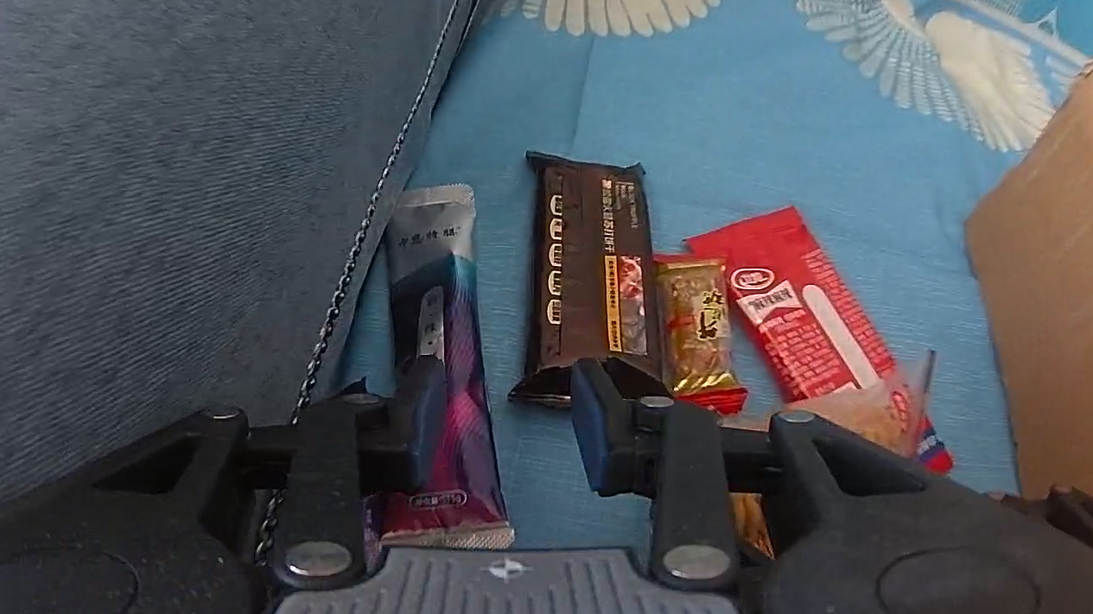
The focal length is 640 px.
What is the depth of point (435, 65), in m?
0.283
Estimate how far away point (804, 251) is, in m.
0.264
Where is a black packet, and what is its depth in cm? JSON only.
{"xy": [590, 237], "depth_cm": 24.5}
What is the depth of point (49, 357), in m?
0.076
